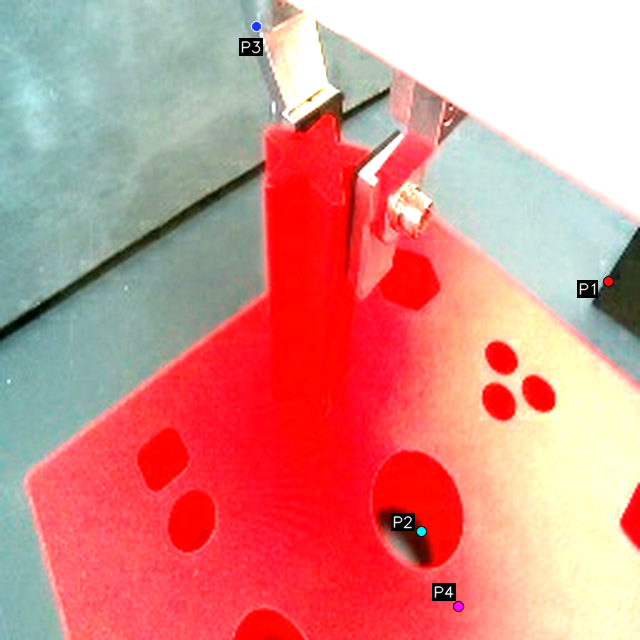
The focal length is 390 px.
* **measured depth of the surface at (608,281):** 26 cm
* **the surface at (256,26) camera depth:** 11 cm
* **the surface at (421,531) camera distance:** 20 cm
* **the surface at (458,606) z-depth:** 14 cm
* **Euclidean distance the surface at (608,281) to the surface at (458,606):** 22 cm
